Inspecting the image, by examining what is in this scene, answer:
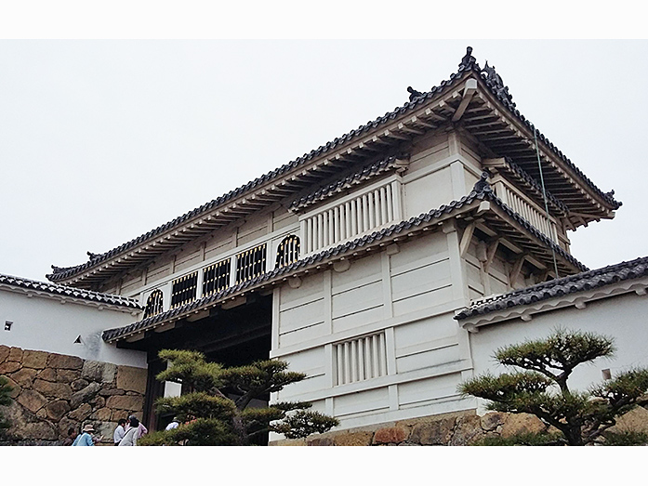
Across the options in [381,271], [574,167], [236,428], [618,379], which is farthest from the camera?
[574,167]

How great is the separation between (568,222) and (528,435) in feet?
32.0

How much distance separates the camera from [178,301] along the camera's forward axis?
54.4 feet

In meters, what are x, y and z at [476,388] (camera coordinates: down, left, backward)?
(1.61, -1.68, -7.12)

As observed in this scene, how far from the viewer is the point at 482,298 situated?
10.3 meters

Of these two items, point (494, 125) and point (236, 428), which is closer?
point (236, 428)

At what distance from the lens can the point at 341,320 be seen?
11.9 m

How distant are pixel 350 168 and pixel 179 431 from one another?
22.4 feet

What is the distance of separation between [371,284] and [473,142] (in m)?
3.56

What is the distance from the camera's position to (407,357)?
1062 centimetres

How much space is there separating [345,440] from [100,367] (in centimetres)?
770

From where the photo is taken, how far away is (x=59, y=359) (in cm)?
1523

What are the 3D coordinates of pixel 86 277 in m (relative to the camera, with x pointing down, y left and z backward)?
(1.04, 7.15, -19.50)

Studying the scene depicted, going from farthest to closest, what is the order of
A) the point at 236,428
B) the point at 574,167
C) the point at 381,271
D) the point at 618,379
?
the point at 574,167 → the point at 381,271 → the point at 236,428 → the point at 618,379

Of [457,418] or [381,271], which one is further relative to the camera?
[381,271]

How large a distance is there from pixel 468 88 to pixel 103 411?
1121 cm

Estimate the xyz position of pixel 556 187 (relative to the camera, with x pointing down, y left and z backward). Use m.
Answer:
(-1.26, -5.24, -14.57)

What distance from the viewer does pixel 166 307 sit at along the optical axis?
1694 centimetres

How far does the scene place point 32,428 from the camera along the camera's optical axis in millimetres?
14383

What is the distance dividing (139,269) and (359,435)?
33.1ft

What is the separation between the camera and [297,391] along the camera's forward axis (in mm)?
11992

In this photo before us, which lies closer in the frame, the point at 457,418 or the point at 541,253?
the point at 457,418

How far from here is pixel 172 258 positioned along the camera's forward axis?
691 inches
